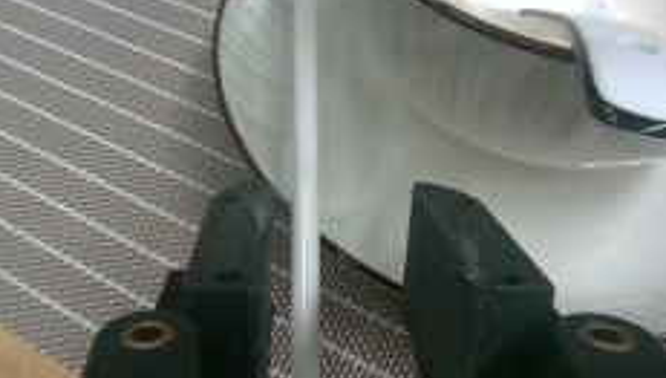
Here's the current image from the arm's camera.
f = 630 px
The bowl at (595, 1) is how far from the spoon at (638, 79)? 4.1 inches
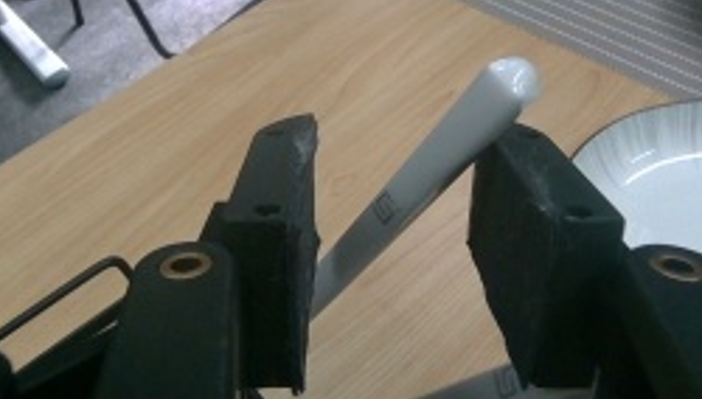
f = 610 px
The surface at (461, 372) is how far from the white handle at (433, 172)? 8.6 inches
